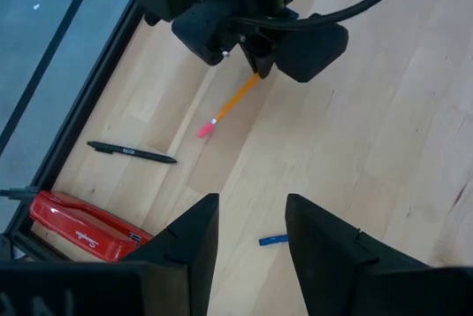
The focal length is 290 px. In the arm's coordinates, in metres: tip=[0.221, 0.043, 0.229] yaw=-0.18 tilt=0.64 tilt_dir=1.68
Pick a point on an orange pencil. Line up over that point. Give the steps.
Orange pencil: pixel (206, 129)
Where the gripper would land: (280, 226)
Error right in the picture ≈ -0.093 m
Error up in the picture ≈ 0.128 m
Picture right, in the arm's axes = (cos(yaw), sin(yaw)) = (cos(-0.18), sin(-0.18)) = (0.984, -0.179)
Picture up, in the arm's axes = (-sin(yaw), cos(yaw)) = (0.179, 0.984)
Move = error right × picture right + error up × picture up = -0.093 × (0.984, -0.179) + 0.128 × (0.179, 0.984) = (-0.069, 0.143) m
New position = tip + move = (0.221, 0.043) + (-0.069, 0.143) = (0.152, 0.186) m
Length of the move = √((-0.069)² + 0.143²) = 0.159 m
Lined up to begin with (within 0.02 m)? 0.159 ≥ 0.02, so no
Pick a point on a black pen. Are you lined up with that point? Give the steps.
Black pen: pixel (106, 148)
Where the gripper would land: (280, 226)
Error right in the picture ≈ -0.243 m
Error up in the picture ≈ 0.111 m
Picture right, in the arm's axes = (cos(yaw), sin(yaw)) = (cos(-0.18), sin(-0.18)) = (0.984, -0.179)
Picture up, in the arm's axes = (-sin(yaw), cos(yaw)) = (0.179, 0.984)
Move = error right × picture right + error up × picture up = -0.243 × (0.984, -0.179) + 0.111 × (0.179, 0.984) = (-0.219, 0.153) m
New position = tip + move = (0.221, 0.043) + (-0.219, 0.153) = (0.002, 0.196) m
Length of the move = √((-0.219)² + 0.153²) = 0.267 m
Lined up (within 0.02 m)? 0.267 ≥ 0.02, so no
